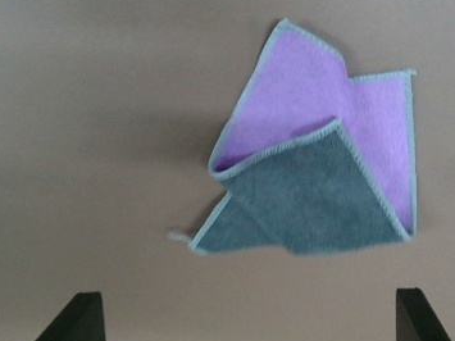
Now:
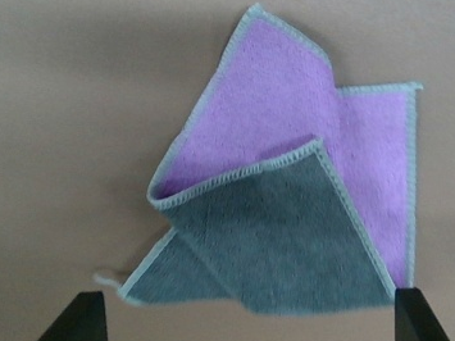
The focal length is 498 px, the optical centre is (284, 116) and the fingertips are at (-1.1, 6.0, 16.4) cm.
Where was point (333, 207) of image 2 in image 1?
[352, 170]
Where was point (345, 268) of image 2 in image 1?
[363, 215]
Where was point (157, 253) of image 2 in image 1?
[217, 213]
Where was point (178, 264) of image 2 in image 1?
[234, 221]
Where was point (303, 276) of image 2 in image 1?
[331, 223]
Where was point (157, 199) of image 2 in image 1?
[216, 172]
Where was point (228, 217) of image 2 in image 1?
[271, 182]
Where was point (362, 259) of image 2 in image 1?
[376, 208]
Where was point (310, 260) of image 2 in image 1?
[336, 211]
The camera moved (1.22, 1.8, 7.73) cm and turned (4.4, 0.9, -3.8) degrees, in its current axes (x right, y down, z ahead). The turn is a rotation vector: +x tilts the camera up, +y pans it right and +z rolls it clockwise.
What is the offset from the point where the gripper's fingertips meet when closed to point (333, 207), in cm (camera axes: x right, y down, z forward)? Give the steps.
In image 1: (352, 170)
Lens distortion: small
Without the rotation = (352, 170) rotated by (-4.4, -0.9, 3.8) degrees = (340, 213)
Disparity in x = 340 − 333 = 7 px, too small to triangulate
Estimated depth ≈ 26.1 cm
Right of the camera = (x − centre x) × depth / focal length = (333 − 284) × 26.1 / 498 = 2.6 cm
Down from the camera = (y − centre y) × depth / focal length = (207 − 116) × 26.1 / 498 = 4.8 cm
From the fingertips = (right, down, depth) − fingertips = (2.6, 4.8, 26.1) − (-1.1, 6.0, 16.4) = (3.7, -1.2, 9.7) cm
Would the fingertips close on that exact spot? no
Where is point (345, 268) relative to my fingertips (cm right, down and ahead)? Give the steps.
In image 1: (363, 215)
Lens distortion: small
Without the rotation = (363, 215) rotated by (-4.4, -0.9, 3.8) degrees = (348, 260)
Disparity in y = 260 − 268 = -8 px, too small to triangulate
Estimated depth ≈ 27.4 cm
Right of the camera = (x − centre x) × depth / focal length = (345 − 284) × 27.4 / 498 = 3.4 cm
Down from the camera = (y − centre y) × depth / focal length = (268 − 116) × 27.4 / 498 = 8.4 cm
From the fingertips = (right, down, depth) − fingertips = (3.4, 8.4, 27.4) − (-1.1, 6.0, 16.4) = (4.5, 2.4, 11.0) cm
Would the fingertips close on that exact spot? no
